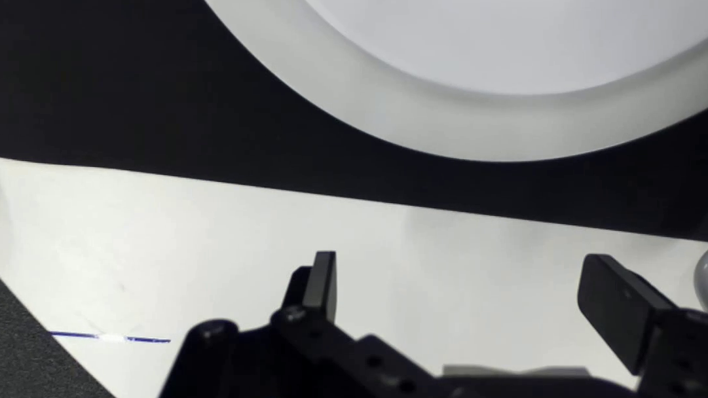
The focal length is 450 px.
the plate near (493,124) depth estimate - 16.3 centimetres
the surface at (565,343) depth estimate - 24.7 centimetres
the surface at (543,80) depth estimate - 15.4 centimetres
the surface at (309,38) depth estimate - 15.3 centimetres
